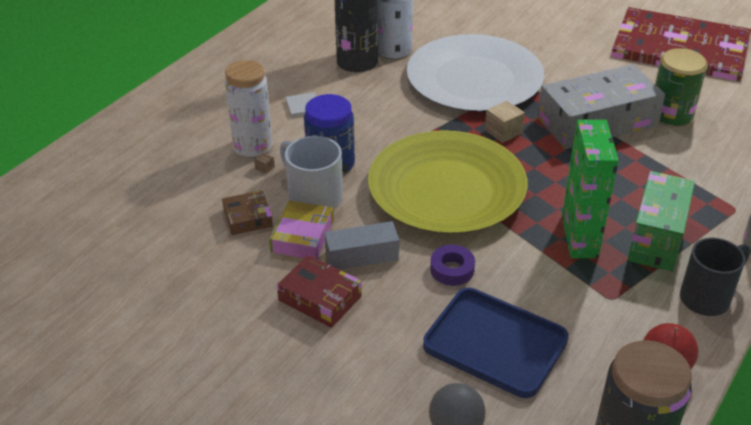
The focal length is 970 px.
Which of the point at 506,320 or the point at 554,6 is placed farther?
the point at 554,6

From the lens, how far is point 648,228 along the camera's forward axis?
1325 millimetres

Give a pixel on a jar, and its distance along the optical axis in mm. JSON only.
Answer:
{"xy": [248, 108], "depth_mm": 1488}

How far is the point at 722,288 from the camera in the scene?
1261 mm

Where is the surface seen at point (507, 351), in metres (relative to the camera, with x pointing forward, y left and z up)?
(1.249, -0.170, -0.179)

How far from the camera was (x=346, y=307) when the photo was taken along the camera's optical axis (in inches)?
51.14

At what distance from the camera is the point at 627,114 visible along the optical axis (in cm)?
156.8

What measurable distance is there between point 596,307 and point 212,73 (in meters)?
0.822

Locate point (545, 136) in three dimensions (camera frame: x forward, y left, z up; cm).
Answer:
(159.3, -27.8, 12.4)

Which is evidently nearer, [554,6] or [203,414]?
[203,414]

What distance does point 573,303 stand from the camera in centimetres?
131.6

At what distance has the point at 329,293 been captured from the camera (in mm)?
1288

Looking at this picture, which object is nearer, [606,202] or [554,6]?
[606,202]

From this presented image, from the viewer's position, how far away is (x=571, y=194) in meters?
1.370

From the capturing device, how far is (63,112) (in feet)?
9.464

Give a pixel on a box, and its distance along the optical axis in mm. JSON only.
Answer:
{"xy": [589, 188], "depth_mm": 1292}

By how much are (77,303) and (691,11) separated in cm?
127.7

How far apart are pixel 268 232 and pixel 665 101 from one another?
2.241 feet

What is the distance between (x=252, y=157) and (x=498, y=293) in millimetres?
473
